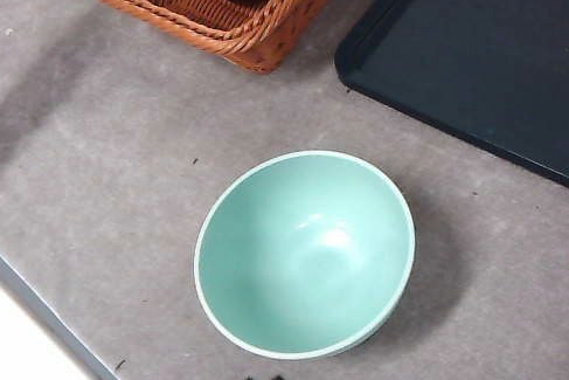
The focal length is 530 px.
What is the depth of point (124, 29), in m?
0.477
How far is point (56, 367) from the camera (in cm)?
36.6
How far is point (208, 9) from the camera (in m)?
0.439
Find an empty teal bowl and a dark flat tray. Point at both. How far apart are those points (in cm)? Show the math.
Empty teal bowl: at (305, 254), depth ≈ 33.5 cm
Dark flat tray: at (508, 73), depth ≈ 33.4 cm
Difference in the image plane ≈ 17.1 cm
Depth difference = 33.5 - 33.4 = 0.1 cm
Total distance = sqrt(difference in the image plane^2 + depth difference^2) = sqrt(17.1^2 + 0.1^2) = 17.1 cm
